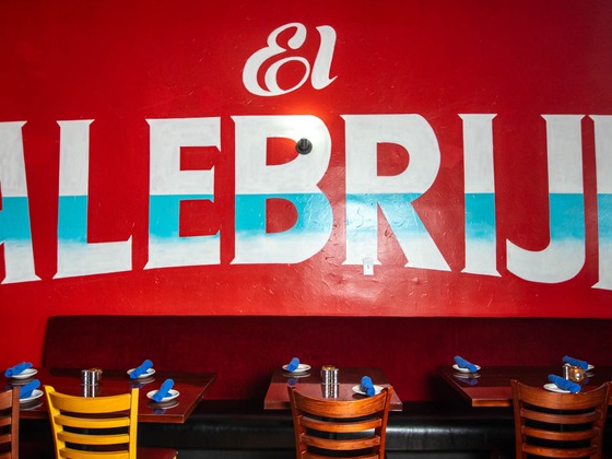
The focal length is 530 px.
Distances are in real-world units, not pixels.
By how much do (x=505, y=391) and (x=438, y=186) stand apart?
1.56m

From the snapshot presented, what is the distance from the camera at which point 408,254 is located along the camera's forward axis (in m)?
3.85

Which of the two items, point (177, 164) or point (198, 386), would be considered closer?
point (198, 386)

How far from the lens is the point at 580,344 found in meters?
3.67

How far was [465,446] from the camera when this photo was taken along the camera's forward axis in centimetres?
327

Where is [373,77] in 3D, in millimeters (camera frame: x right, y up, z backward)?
(500, 1134, -3943)

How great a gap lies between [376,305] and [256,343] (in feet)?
2.98

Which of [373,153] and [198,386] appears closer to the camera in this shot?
[198,386]

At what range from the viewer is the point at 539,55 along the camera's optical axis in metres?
3.91

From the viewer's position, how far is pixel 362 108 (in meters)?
3.92

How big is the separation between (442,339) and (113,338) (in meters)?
2.33

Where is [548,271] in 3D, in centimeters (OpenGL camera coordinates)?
(175, -30, -381)

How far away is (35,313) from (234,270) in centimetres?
152

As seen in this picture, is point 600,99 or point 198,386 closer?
point 198,386

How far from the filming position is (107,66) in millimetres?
4036

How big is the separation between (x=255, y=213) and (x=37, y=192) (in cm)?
164

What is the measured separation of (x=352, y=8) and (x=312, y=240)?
1776mm

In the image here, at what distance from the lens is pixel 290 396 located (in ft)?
8.10

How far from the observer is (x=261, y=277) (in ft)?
12.8

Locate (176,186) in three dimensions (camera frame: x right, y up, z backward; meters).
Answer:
(-0.95, 0.32, -3.92)

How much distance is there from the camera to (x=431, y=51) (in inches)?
155
